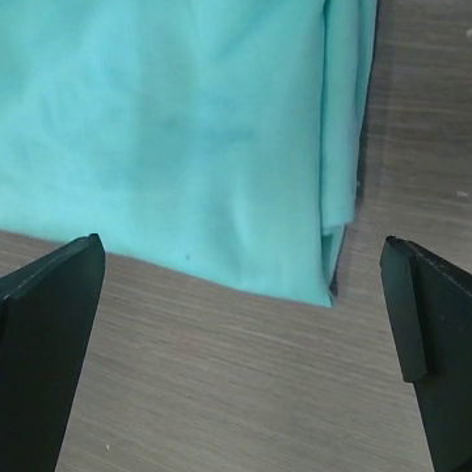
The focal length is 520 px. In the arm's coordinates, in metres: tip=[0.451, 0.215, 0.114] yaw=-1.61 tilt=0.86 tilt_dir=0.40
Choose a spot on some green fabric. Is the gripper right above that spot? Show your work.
Green fabric: at (127, 60)
Spot straight below the gripper: (326, 213)
Error right in the image: about -0.079 m
Error up in the image: about 0.064 m
Image right, in the arm's axes = (cos(yaw), sin(yaw)) = (cos(-1.61), sin(-1.61)) = (-0.039, -0.999)
Image up, in the arm's axes = (-sin(yaw), cos(yaw)) = (0.999, -0.039)
Move = error right * image right + error up * image up = -0.079 * (-0.039, -0.999) + 0.064 * (0.999, -0.039) = (0.067, 0.076) m
Goal = tip + move = (0.451, 0.215) + (0.067, 0.076) = (0.518, 0.291) m
Distance to move = sqrt(0.067^2 + 0.076^2) = 0.101 m
Lined up (within 0.02 m)? 0.101 >= 0.02, so no
